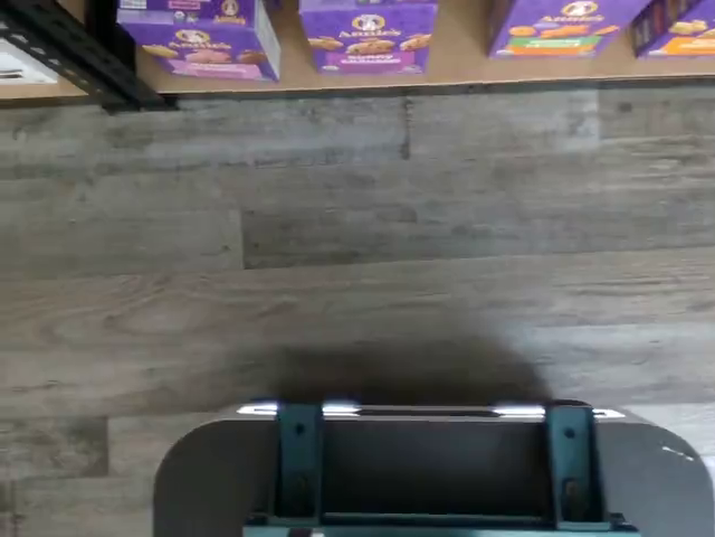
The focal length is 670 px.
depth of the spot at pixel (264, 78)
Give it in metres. About 0.86 metres from the camera.
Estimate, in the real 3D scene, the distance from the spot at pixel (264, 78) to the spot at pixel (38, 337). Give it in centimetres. The distance is about 48 centimetres.
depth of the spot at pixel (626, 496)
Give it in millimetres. 603 millimetres.
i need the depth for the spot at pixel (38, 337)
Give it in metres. 0.95 metres or so.
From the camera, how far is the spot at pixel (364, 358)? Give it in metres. About 0.93 metres.
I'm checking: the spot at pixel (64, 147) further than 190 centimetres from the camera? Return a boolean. false
